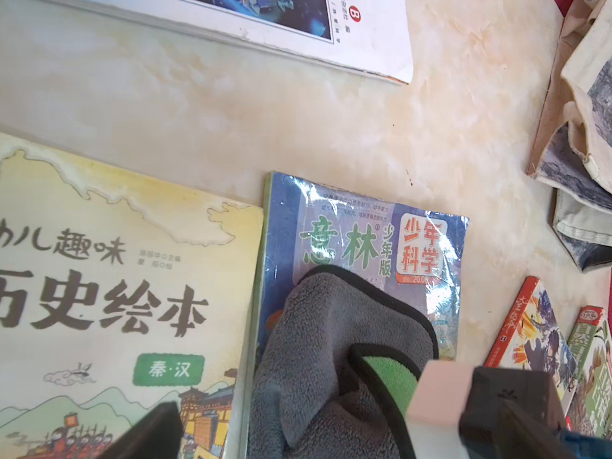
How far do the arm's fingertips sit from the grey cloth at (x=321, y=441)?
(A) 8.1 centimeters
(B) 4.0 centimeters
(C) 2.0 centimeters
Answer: A
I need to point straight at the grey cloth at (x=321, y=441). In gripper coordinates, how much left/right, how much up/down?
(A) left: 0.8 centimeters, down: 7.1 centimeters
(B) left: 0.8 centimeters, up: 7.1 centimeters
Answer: A
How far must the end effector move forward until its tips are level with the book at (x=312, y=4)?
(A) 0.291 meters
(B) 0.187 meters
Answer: B
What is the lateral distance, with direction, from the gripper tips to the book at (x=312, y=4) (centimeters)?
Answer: Left: 1.6 centimeters
